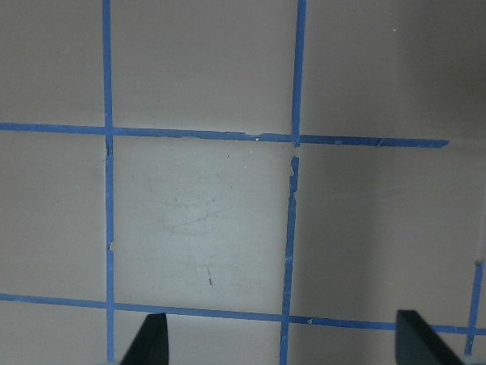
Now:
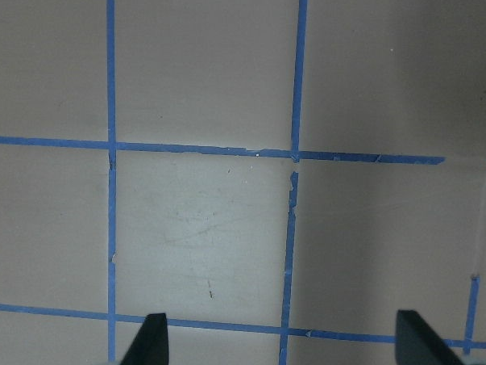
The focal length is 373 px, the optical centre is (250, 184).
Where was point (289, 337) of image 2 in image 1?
[290, 324]
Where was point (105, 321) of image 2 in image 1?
[104, 310]
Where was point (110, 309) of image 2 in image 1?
[108, 298]
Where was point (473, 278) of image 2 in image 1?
[477, 263]
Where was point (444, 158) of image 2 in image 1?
[448, 141]
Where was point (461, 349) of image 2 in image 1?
[464, 338]
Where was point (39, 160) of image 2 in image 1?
[34, 146]
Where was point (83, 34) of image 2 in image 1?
[78, 16]
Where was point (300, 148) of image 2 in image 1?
[300, 133]
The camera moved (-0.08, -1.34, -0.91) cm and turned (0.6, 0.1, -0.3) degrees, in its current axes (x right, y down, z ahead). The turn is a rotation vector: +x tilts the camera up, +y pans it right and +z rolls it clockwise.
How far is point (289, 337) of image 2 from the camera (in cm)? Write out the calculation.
In image 1: (290, 324)
Lens distortion: small
Corrected for the turn = (290, 324) rotated by (-0.6, -0.1, 0.3) degrees = (289, 329)
Shift in y = 329 - 337 = -8 px, too small to triangulate
Depth ≈ 50.6 cm
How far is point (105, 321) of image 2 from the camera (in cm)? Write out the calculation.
In image 1: (104, 310)
Lens distortion: small
Corrected for the turn = (104, 310) rotated by (-0.6, -0.1, 0.3) degrees = (102, 314)
Shift in y = 314 - 321 = -7 px, too small to triangulate
Depth ≈ 52.2 cm
